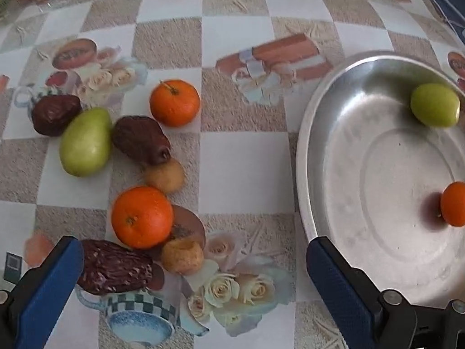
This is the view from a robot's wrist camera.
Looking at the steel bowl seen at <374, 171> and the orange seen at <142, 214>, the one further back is the steel bowl.
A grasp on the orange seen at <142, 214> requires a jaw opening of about 3.8 centimetres.
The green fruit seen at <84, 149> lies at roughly 17.6 centimetres from the camera.
